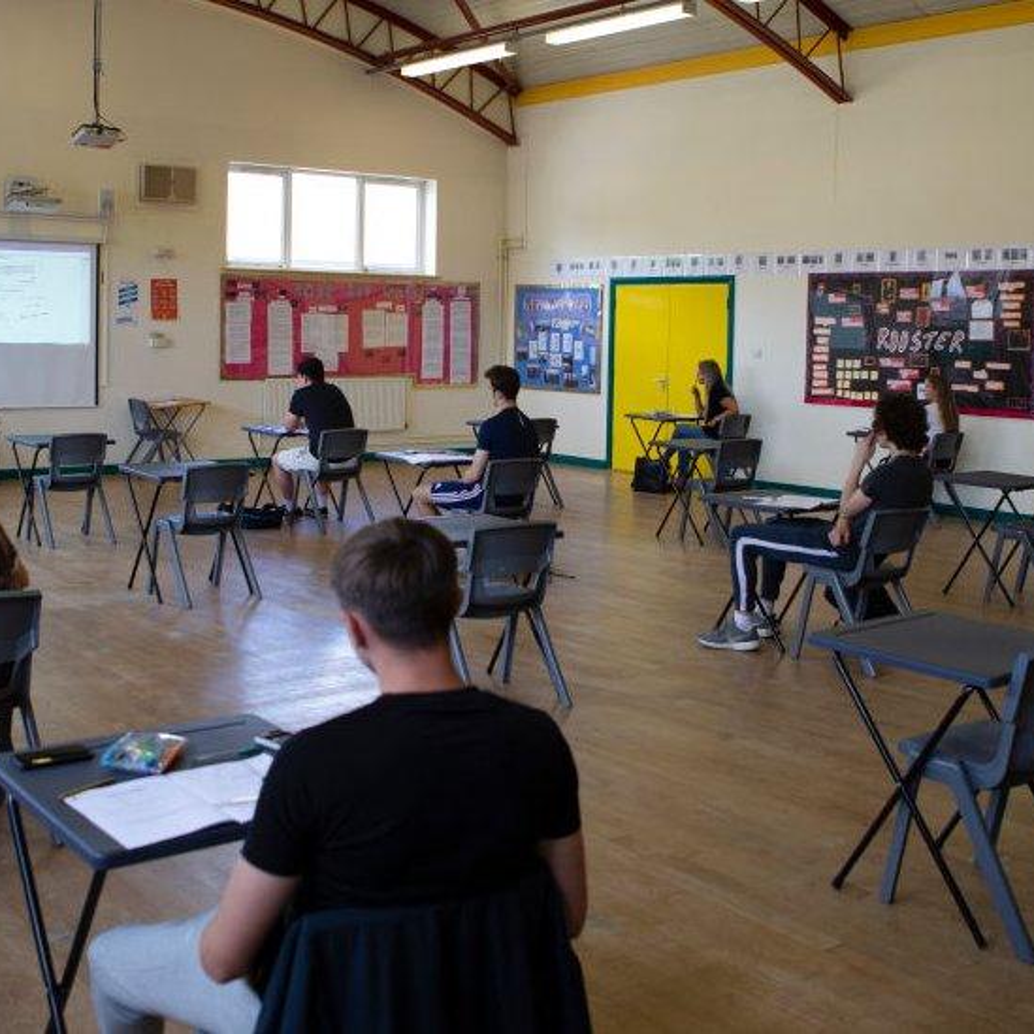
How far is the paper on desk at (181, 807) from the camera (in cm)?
241.6
